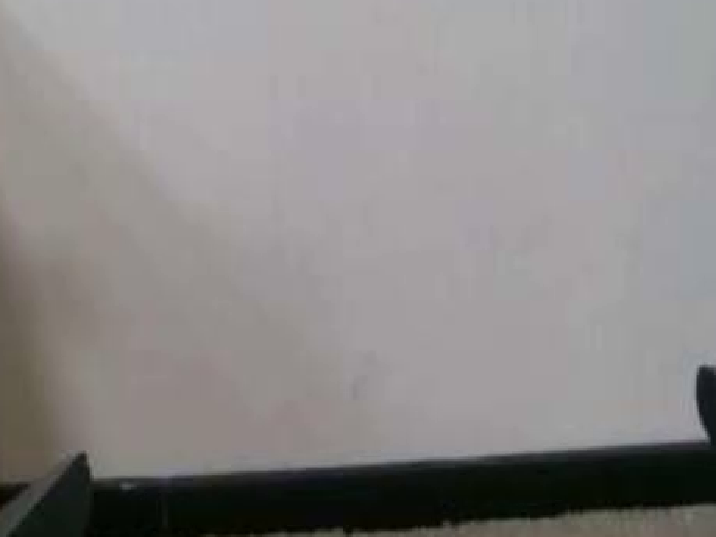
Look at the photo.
Along the camera's viewing axis, point (147, 80) is 58 cm out.
The camera sees point (209, 142) at a depth of 60 cm.
The estimated depth of point (83, 288) from the camera is 63 cm.
